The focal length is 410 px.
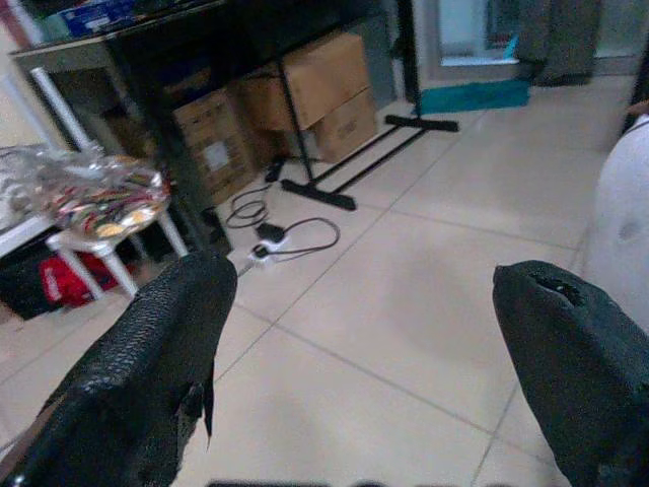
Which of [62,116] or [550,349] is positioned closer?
[550,349]

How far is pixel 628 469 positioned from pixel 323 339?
2.958ft

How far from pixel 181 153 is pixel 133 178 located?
141mm

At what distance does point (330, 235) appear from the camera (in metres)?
1.24

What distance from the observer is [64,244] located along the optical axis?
3.550ft

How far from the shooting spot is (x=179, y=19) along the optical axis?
100.2cm

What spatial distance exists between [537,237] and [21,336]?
4.710ft

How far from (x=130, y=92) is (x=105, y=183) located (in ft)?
0.73

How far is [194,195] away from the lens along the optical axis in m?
1.17

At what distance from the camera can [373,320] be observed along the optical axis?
0.96 meters

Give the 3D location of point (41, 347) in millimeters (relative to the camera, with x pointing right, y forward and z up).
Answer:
(-787, 1120, -286)

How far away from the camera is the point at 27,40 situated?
1.25 metres

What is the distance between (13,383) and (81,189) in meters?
0.53

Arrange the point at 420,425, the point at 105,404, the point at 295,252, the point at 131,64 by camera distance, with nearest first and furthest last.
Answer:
the point at 105,404
the point at 420,425
the point at 131,64
the point at 295,252

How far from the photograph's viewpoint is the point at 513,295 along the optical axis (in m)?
0.09

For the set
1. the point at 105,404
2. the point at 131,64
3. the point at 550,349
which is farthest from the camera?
the point at 131,64

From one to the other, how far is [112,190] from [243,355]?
51.7 centimetres

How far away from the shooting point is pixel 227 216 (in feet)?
4.76

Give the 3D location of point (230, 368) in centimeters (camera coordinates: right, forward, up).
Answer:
(-22.5, 93.5, -28.6)

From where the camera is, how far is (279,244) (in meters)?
1.20

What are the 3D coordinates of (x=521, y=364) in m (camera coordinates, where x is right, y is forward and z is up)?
(0.041, 0.088, -0.026)

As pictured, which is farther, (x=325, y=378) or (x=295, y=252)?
(x=295, y=252)
